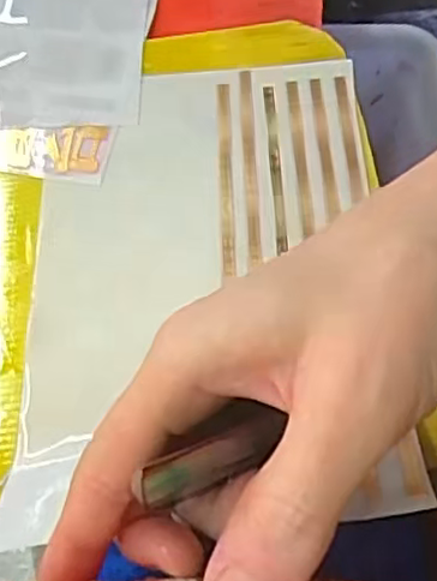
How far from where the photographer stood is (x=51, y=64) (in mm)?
398

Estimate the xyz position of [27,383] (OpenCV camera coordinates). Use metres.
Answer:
(-0.082, 0.040, 0.321)

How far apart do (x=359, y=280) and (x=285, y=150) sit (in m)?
0.199

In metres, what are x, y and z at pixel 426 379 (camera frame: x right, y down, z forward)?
(0.047, 0.020, 0.175)

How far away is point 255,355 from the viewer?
188mm

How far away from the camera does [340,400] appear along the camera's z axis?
0.562ft

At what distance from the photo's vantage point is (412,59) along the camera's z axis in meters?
1.054

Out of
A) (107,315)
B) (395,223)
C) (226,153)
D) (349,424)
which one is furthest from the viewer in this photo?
(226,153)

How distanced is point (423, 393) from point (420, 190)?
5.7cm

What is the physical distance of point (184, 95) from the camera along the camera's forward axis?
38.8 centimetres

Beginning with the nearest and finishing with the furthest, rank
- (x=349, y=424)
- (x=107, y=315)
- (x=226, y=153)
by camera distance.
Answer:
(x=349, y=424) < (x=107, y=315) < (x=226, y=153)

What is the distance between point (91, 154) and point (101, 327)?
0.311 ft

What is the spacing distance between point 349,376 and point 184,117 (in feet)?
0.797

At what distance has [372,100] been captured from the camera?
3.633 ft

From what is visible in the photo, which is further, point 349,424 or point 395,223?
point 395,223

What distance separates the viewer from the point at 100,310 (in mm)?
336

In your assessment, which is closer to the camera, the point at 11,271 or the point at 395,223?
the point at 395,223

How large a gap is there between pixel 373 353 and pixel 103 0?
32.5cm

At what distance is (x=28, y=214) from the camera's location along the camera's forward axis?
14.19 inches

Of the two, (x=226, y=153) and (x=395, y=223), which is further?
(x=226, y=153)

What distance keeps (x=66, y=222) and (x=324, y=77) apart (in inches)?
6.05

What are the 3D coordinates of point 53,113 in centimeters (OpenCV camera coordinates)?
(-8.6, -9.3, 38.3)

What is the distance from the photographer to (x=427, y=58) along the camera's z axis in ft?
3.469
